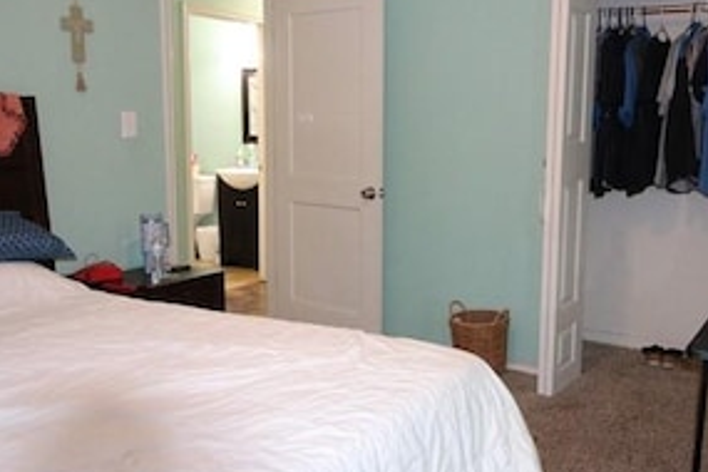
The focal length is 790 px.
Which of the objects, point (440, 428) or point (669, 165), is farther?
point (669, 165)

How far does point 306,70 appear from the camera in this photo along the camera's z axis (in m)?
4.13

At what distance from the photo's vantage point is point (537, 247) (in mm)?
3689

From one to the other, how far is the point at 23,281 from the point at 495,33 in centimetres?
231

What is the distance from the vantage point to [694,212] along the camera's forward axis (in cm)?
397

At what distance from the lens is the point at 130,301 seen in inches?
103

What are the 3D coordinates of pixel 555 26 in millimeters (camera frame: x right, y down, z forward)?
(852, -885, 3248)

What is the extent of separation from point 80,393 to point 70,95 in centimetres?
189

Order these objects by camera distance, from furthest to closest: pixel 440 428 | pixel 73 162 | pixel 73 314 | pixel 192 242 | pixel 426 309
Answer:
1. pixel 192 242
2. pixel 426 309
3. pixel 73 162
4. pixel 73 314
5. pixel 440 428

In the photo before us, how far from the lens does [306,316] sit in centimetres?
432

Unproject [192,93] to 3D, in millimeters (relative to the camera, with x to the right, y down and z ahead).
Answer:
(-1202, -1080, 6035)

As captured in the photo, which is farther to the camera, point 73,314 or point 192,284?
point 192,284

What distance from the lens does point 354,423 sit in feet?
5.17

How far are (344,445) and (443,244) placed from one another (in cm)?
258

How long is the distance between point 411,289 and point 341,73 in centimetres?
118

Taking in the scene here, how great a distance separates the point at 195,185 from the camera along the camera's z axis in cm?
598

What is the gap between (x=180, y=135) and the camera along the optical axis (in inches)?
205

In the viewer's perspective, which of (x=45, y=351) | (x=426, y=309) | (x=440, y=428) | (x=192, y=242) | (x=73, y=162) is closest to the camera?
(x=440, y=428)

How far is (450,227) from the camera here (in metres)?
3.97

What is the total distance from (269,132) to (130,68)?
1.00 m

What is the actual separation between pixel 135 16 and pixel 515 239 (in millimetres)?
2004

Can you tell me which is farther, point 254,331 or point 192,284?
point 192,284

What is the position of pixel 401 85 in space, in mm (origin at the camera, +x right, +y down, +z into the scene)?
(249, -771, 4013)
